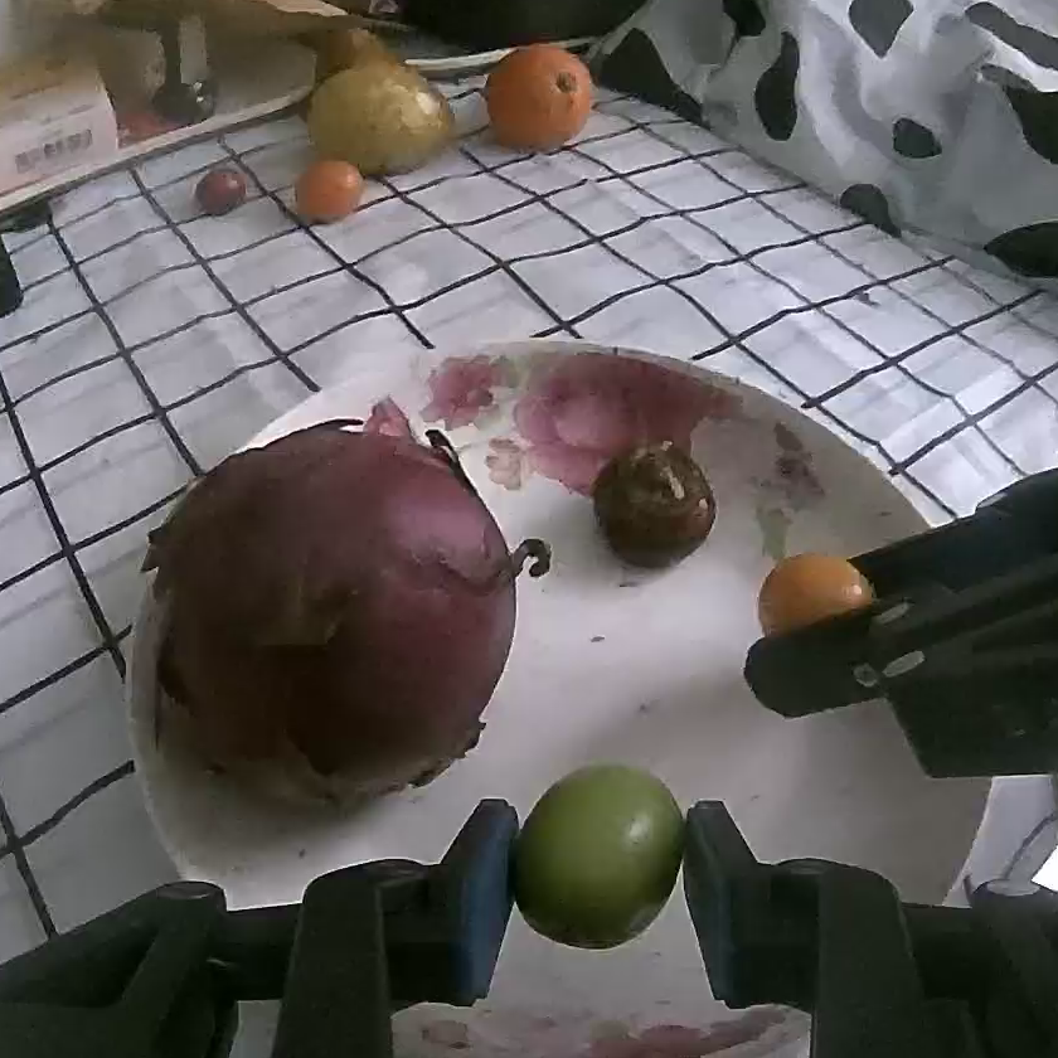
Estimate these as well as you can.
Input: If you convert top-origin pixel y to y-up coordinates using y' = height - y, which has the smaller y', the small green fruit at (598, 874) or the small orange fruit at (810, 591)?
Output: the small green fruit
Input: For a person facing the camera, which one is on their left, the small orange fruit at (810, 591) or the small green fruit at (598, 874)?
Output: the small orange fruit
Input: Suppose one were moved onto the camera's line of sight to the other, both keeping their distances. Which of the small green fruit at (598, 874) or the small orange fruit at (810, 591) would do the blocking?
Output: the small green fruit
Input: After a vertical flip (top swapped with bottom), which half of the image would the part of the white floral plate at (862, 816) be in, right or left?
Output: right
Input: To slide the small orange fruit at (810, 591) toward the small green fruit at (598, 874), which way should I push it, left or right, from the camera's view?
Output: left
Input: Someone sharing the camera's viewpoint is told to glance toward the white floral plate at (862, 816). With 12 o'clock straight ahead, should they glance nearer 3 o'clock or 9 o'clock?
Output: 3 o'clock
